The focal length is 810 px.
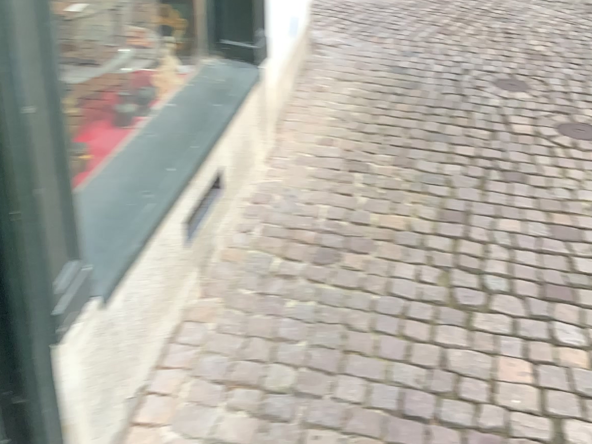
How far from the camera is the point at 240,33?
9.87ft

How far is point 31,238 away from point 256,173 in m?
1.72

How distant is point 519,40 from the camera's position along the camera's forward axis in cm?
493

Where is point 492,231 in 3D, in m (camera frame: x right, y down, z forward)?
(0.69, 0.03, 2.86)

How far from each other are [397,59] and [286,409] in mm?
2840

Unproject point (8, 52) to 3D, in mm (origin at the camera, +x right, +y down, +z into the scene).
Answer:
(-468, -277, 1314)

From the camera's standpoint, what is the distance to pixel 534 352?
2.28 m

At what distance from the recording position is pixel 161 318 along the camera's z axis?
2.17m

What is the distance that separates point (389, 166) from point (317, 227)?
1.97 feet

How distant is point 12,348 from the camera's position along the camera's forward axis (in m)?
1.60

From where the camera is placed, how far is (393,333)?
232cm

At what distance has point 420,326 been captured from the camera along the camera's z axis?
7.74ft

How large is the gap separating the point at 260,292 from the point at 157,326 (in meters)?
0.41

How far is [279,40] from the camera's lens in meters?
4.07

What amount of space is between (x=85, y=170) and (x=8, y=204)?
2.73 feet

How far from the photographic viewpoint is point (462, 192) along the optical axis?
3110 millimetres

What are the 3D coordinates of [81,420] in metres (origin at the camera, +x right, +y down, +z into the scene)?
(-0.45, 0.42, 1.72)
